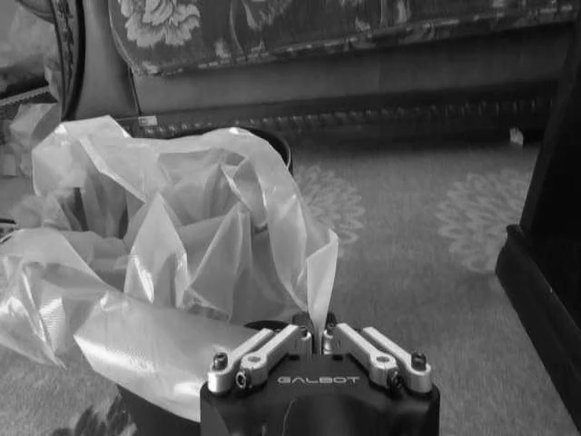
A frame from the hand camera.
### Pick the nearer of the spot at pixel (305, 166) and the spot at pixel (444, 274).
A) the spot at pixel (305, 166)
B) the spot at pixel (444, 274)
B) the spot at pixel (444, 274)

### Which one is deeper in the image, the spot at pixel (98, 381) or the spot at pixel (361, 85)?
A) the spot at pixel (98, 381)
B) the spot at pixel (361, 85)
B) the spot at pixel (361, 85)

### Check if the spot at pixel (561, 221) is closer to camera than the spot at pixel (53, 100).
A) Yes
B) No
A) Yes

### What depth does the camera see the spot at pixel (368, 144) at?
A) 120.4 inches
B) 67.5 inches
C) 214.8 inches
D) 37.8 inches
D) 37.8 inches

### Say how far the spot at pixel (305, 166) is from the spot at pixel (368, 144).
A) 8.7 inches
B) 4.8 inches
A) 8.7 inches

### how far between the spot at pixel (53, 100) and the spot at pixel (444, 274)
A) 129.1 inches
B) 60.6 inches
B) 60.6 inches

